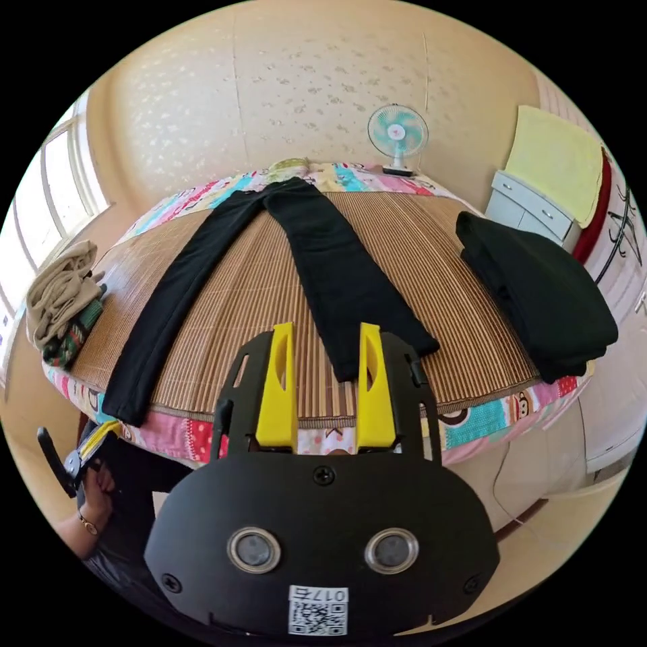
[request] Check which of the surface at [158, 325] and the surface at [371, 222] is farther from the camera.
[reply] The surface at [371, 222].
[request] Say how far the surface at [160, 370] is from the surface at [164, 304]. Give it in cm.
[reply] 15.6cm.
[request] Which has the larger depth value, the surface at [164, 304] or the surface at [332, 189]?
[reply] The surface at [332, 189].
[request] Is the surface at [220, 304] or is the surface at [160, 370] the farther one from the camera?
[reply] The surface at [220, 304].
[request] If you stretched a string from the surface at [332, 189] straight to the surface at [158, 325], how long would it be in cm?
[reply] 74.3cm.
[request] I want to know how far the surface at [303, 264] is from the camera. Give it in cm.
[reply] 34.4cm.
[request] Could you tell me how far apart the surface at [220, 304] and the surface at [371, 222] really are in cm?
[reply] 42.0cm.
